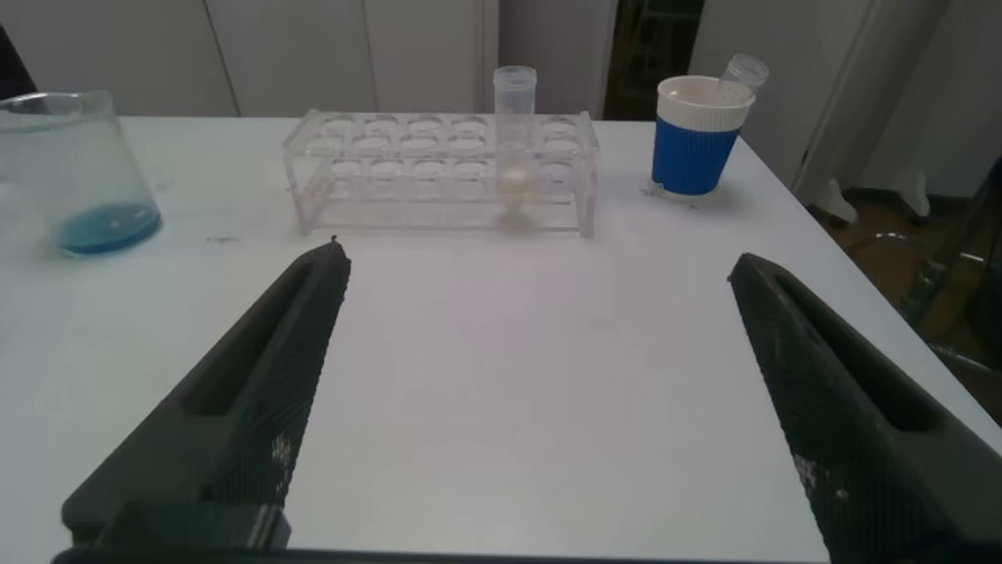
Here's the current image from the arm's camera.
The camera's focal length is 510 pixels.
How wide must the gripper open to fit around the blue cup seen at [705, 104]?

~63 mm.

